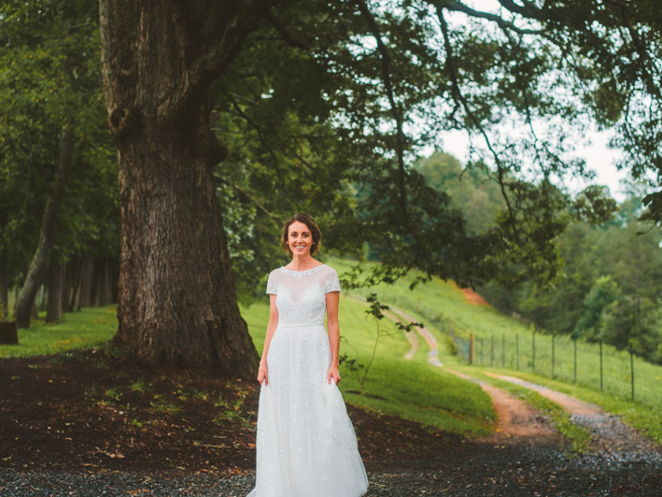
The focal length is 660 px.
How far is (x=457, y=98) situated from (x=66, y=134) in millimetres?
11038

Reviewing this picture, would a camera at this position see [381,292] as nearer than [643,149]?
No

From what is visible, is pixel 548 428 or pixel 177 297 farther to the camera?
pixel 548 428

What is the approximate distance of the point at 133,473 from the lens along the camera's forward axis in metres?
6.62

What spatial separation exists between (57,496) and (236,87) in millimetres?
12405

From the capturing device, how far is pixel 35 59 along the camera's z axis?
15.8 metres

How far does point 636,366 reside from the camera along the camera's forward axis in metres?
41.7

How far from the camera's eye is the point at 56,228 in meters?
20.5

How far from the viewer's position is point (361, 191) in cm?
1637

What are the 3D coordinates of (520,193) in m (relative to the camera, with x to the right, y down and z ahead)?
(3.94, -1.14, 13.97)

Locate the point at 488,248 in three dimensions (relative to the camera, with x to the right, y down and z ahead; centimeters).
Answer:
(322, -1, 1369)

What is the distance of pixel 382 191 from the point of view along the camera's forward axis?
47.1ft

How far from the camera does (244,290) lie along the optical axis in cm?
2388

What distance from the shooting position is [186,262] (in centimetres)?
995

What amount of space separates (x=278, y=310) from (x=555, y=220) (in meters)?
10.2

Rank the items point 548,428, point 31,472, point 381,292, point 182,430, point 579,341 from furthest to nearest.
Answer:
point 579,341 → point 381,292 → point 548,428 → point 182,430 → point 31,472

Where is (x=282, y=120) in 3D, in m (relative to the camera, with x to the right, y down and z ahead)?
(-1.13, -2.99, 15.41)

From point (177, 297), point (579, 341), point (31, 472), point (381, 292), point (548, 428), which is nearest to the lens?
point (31, 472)

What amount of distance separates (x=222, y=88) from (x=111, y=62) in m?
3.76

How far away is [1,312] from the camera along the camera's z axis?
68.3 ft

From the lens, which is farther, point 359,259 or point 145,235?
point 359,259

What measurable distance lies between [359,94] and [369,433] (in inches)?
313

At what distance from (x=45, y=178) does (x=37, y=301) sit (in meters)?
18.4
